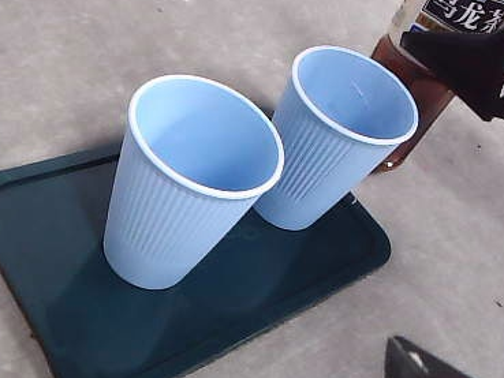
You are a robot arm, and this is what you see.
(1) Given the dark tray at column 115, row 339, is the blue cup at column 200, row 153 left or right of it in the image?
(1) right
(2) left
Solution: 1
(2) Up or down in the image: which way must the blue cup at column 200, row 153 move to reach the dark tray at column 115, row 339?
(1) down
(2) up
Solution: 1
